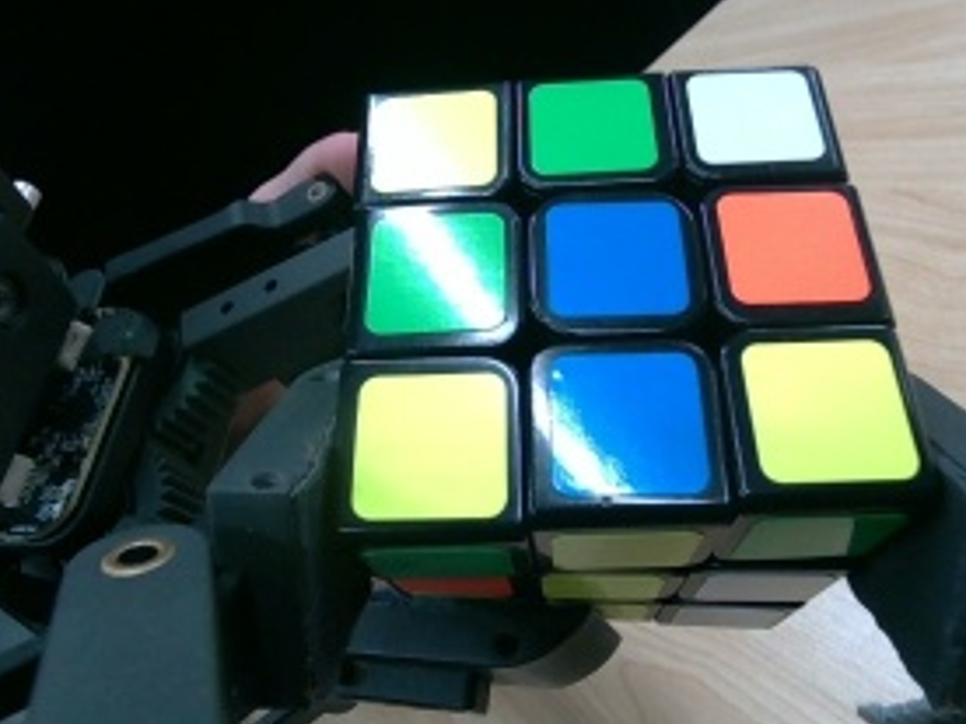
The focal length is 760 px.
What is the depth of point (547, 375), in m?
0.08
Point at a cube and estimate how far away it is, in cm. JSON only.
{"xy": [621, 323], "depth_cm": 7.8}
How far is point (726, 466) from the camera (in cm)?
7.2
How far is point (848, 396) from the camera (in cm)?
7.4
